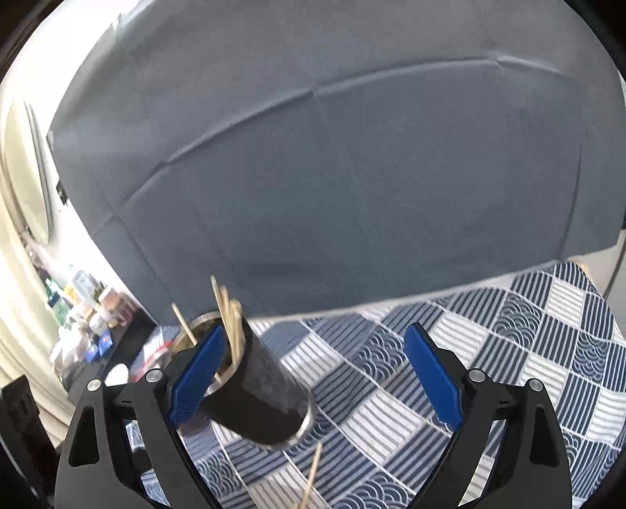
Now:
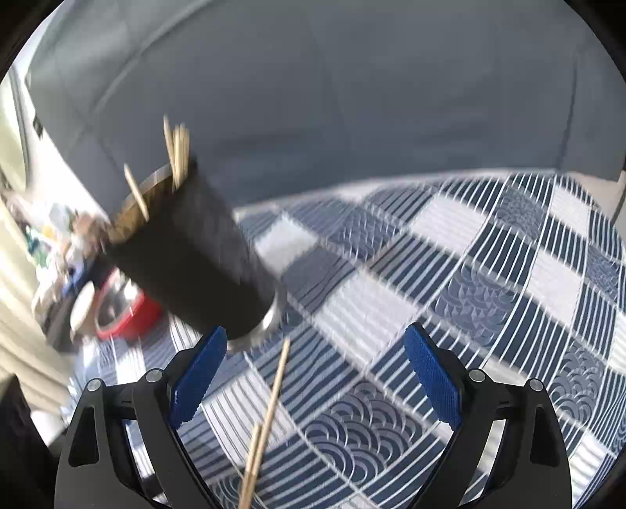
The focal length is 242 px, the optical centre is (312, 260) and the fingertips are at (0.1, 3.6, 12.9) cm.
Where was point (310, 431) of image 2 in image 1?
[338, 507]
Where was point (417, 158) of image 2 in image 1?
[429, 276]
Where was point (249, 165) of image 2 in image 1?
[279, 286]
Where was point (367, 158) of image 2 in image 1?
[387, 282]
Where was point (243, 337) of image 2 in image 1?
[282, 441]
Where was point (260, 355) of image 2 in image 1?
[297, 453]
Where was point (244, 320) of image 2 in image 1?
[283, 429]
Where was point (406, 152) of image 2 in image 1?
[422, 275]
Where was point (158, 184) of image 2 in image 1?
[205, 321]
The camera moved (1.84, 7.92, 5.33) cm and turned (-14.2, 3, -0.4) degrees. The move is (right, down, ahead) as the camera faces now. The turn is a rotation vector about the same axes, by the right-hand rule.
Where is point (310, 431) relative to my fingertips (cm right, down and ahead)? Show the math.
In image 1: (338, 507)
Lens distortion: too large to triangulate
Depth ≈ 15.9 cm
Right of the camera ≈ -0.2 cm
Down from the camera ≈ 13.7 cm
From the fingertips = (right, down, depth) - fingertips = (-0.2, 13.7, 15.9) - (0.1, 3.6, 12.9) = (-0.3, 10.1, 3.0) cm
If I closed now, would that point be between the fingertips? no
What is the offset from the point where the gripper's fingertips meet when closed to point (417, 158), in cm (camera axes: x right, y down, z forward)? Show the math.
In image 1: (429, 276)
Lens distortion: too large to triangulate
Depth ≈ 27.4 cm
Right of the camera ≈ 13.7 cm
Down from the camera ≈ -13.3 cm
From the fingertips = (right, down, depth) - fingertips = (13.7, -13.3, 27.4) - (0.1, 3.6, 12.9) = (13.6, -16.9, 14.5) cm
If I closed now, would that point be between the fingertips? no
